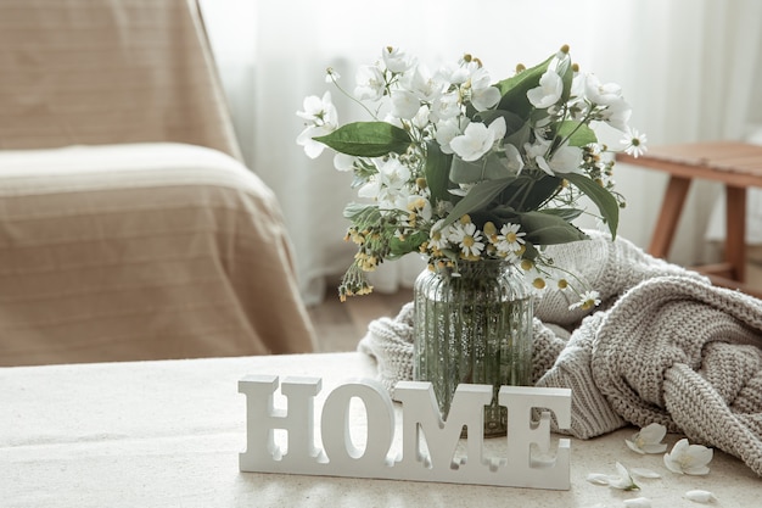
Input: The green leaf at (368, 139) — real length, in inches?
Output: 3.5 in
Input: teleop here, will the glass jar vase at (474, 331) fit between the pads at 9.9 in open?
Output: yes
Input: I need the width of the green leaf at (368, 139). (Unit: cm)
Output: 3.0 cm
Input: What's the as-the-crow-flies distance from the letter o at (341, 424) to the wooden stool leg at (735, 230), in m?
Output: 1.942 m
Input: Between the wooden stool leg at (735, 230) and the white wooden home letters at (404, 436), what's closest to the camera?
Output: the white wooden home letters
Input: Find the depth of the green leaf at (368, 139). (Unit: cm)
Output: 145.7 cm
